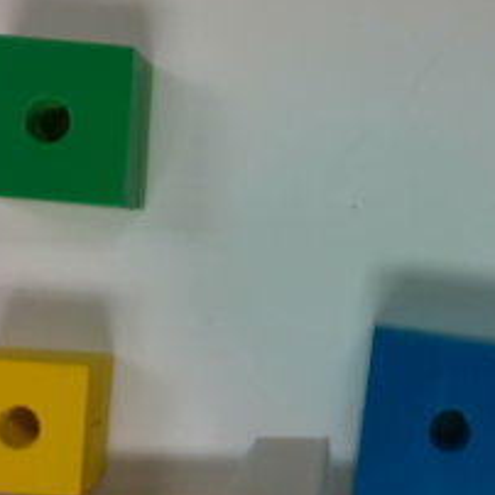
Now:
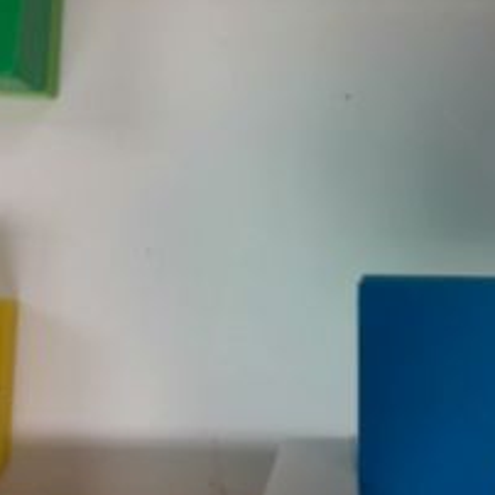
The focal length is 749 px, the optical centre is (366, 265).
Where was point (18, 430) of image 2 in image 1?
[112, 449]
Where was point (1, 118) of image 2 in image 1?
[102, 223]
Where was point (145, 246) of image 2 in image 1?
[205, 316]
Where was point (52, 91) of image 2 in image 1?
[141, 205]
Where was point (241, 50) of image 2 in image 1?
[276, 173]
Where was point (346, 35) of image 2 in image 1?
[353, 163]
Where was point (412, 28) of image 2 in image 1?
[402, 157]
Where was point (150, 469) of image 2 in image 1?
[207, 478]
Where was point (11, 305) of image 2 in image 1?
[109, 358]
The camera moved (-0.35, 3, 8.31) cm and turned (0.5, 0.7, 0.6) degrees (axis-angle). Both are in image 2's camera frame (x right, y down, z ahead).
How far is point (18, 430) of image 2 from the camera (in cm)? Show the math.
Match in image 1: (112, 449)
Lens distortion: small
Without the rotation = (112, 449) rotated by (-0.5, -0.7, -0.6) degrees = (103, 459)
Shift in x = 103 - 18 = 85 px
Pixels from centre = 103 - 366 = -263 px
Depth = (focal length · move right - pixels from centre · move ahead) / shift = (749 · (-0.35) - (-263) · 8.31) / 85 = (-262.15 - (-2185.53)) / 85 = 1923.38 / 85 = 22.6 cm
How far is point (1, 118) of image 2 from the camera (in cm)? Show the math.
Match in image 1: (102, 223)
Lens distortion: small
Without the rotation = (102, 223) rotated by (-0.5, -0.7, -0.6) degrees = (91, 232)
Shift in y = 232 - 118 = 114 px
Pixels from centre = 232 - 265 = -33 px
Depth = (focal length · move down - pixels from centre · move ahead) / shift = (749 · 3 - (-33) · 8.31) / 114 = (2247 - (-274.23)) / 114 = 2521.23 / 114 = 22.1 cm
